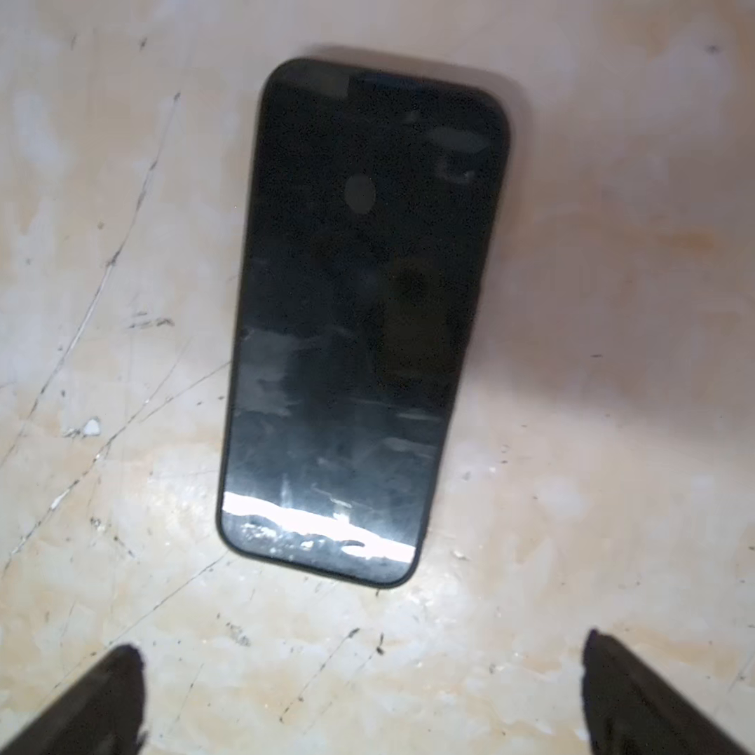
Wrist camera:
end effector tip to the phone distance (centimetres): 9
